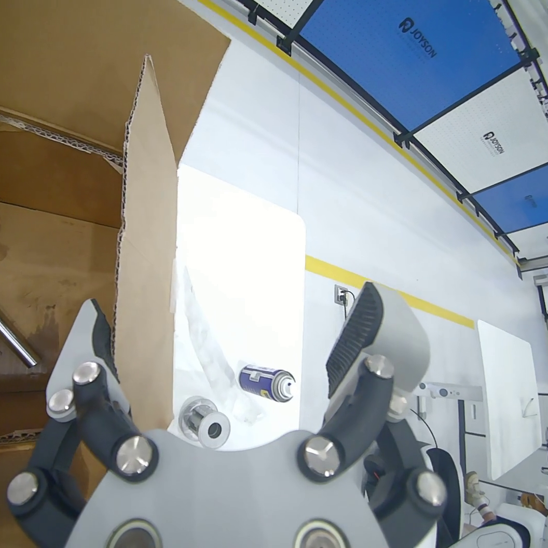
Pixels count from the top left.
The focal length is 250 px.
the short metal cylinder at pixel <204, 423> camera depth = 31.6 centimetres
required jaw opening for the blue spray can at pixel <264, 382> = 3.9 centimetres
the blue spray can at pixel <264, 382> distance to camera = 35.4 centimetres
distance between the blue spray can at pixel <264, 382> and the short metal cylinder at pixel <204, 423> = 9.4 centimetres
